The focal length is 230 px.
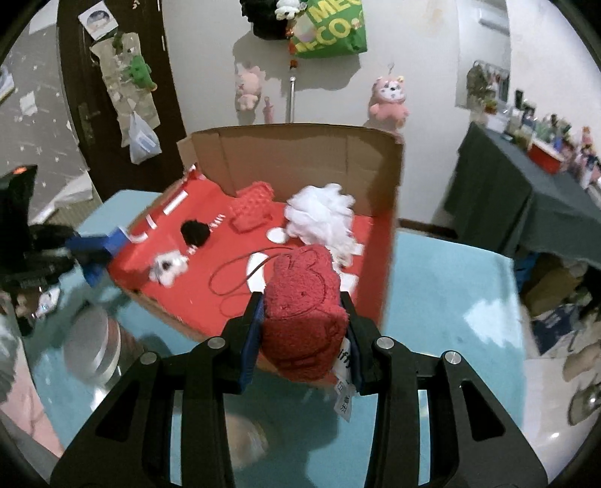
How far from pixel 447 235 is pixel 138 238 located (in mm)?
1502

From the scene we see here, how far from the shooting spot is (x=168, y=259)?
0.957ft

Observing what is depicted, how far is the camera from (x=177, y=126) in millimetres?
1368

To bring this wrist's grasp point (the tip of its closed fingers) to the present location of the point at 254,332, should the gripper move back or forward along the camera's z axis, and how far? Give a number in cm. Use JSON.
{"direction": "back", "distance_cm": 4.2}

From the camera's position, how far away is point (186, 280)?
279 mm

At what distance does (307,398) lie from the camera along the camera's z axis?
6.78 inches

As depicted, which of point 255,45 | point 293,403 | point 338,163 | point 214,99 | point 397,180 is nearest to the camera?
point 293,403

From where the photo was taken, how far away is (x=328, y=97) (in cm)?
100.7

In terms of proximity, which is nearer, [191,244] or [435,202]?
[191,244]

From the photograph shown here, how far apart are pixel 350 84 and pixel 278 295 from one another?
1.16 meters

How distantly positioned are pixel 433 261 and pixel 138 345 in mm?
336

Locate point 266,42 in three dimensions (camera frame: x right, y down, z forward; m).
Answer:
(-0.164, -1.018, 0.872)

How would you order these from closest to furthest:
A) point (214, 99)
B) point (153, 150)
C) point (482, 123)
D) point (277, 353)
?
point (277, 353) → point (482, 123) → point (153, 150) → point (214, 99)

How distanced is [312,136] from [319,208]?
103mm

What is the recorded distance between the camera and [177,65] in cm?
108.8

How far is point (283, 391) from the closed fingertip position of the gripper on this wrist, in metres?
0.12

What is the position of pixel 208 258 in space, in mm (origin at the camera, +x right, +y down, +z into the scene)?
(-126, 26, 308)

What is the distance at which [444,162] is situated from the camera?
98.8 centimetres

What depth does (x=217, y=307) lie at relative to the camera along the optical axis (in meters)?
0.25

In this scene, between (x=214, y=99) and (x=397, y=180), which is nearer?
(x=397, y=180)

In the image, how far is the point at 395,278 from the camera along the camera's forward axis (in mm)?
261

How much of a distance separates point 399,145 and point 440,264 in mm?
163

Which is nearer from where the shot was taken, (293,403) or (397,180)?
(293,403)

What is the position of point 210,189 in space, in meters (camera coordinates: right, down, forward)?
(-0.162, -0.093, 0.402)

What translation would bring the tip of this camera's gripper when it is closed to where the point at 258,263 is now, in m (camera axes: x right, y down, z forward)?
(-0.051, -0.006, 0.163)

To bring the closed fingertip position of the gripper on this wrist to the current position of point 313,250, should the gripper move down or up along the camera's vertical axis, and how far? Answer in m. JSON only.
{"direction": "up", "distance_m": 0.030}

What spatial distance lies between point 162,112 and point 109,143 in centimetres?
45.2
